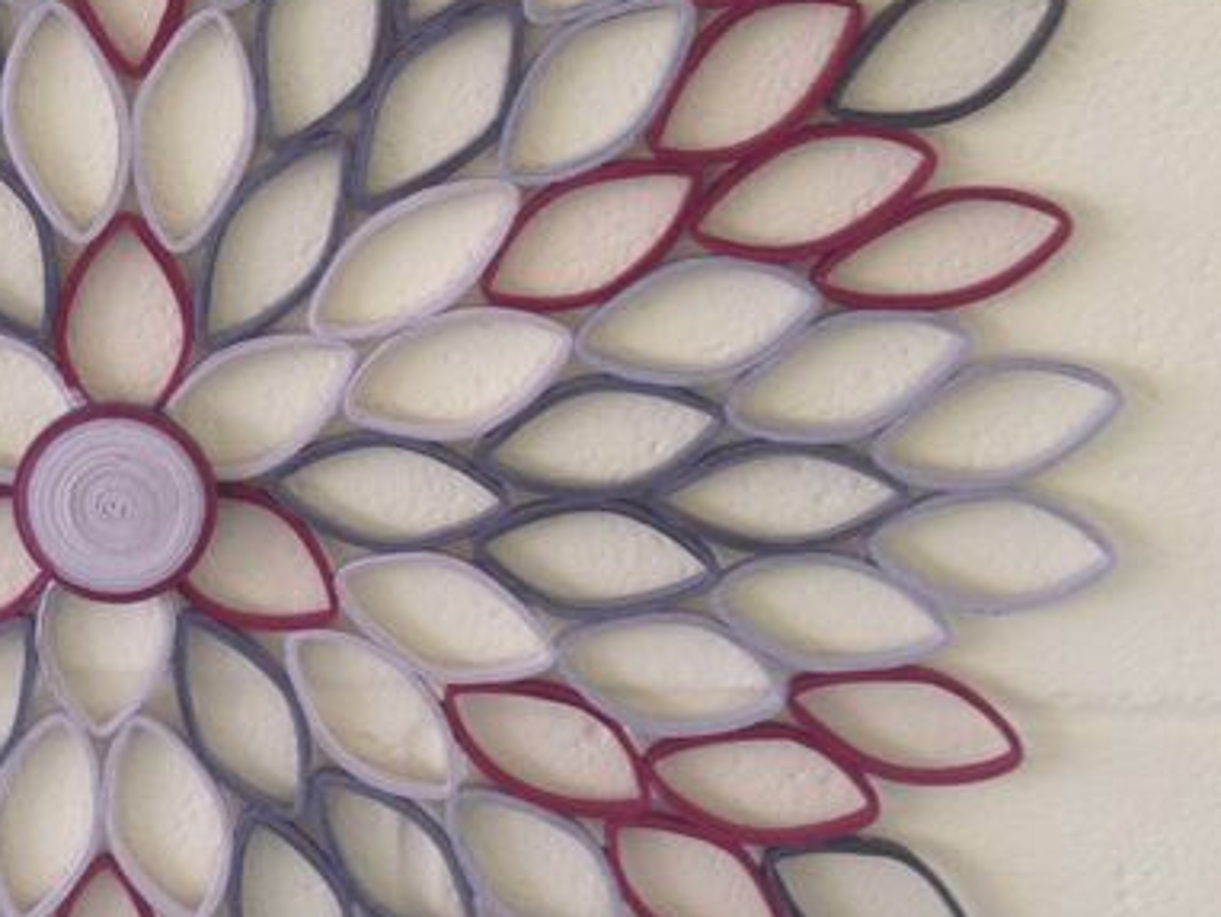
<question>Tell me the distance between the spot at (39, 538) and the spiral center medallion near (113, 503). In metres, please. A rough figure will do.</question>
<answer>Roughly 0.02 m</answer>
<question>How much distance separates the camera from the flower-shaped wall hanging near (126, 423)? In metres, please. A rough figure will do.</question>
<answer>Roughly 0.90 m</answer>
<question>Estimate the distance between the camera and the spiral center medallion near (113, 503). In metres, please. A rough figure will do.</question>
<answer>Roughly 0.90 m</answer>
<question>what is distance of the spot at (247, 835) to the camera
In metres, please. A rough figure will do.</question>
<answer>Roughly 0.92 m</answer>
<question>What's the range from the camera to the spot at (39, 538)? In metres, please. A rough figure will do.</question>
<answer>Roughly 0.90 m</answer>
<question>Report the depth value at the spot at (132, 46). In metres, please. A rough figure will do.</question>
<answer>Roughly 0.90 m</answer>
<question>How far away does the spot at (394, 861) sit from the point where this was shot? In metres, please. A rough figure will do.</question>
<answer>Roughly 0.93 m</answer>
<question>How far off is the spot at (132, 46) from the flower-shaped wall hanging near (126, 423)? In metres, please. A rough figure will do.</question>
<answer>Roughly 0.09 m</answer>
